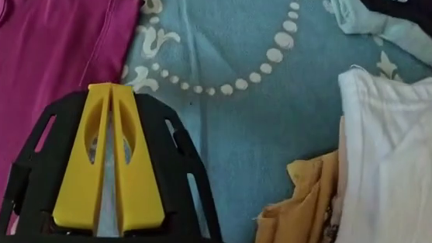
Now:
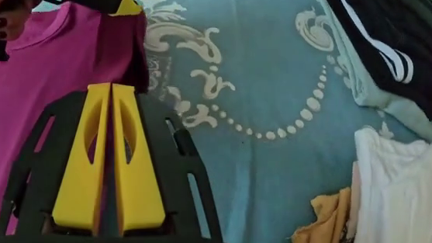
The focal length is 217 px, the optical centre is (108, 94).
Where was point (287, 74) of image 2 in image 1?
[246, 9]
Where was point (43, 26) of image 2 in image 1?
out of view
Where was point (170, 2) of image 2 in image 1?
out of view
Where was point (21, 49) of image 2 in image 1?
out of view
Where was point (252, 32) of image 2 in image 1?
out of view
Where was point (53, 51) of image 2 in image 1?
out of view
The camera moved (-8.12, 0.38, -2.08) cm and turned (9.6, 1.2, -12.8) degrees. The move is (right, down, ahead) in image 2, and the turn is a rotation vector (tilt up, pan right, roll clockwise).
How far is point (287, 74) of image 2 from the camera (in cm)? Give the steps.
Match in image 1: (246, 9)
Lens distortion: too large to triangulate
Estimated depth ≈ 23.6 cm
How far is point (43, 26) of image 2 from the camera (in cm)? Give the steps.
Match in image 1: out of view, so can't triangulate
Estimated depth ≈ 41.2 cm
